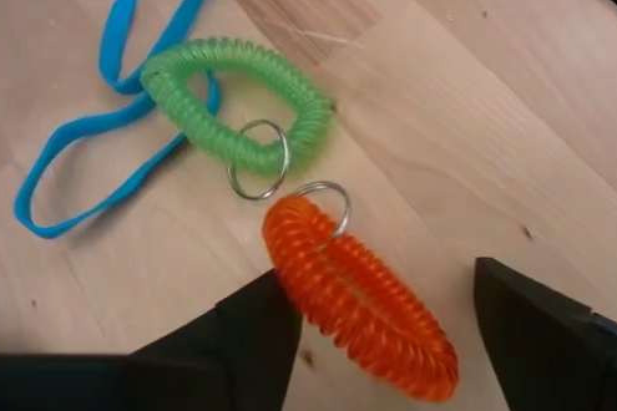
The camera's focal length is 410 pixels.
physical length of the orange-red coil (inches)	2.3
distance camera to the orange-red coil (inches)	3.4
